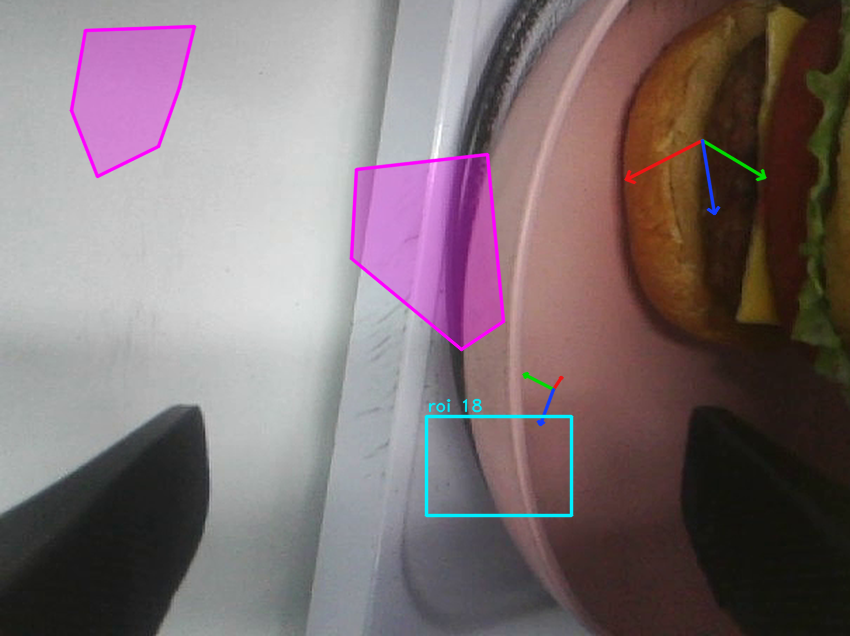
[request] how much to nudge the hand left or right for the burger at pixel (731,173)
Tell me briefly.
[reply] Around 75 mm to the right.
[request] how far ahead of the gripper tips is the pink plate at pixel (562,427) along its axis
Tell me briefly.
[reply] Approx. 70 mm.
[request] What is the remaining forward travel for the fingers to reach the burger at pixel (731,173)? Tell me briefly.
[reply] 79 mm more.
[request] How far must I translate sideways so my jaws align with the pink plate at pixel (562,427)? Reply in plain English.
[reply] Roughly 33 mm to the right for the pink plate at pixel (562,427).
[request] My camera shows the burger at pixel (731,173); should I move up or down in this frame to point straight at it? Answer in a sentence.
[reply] I'd say up.
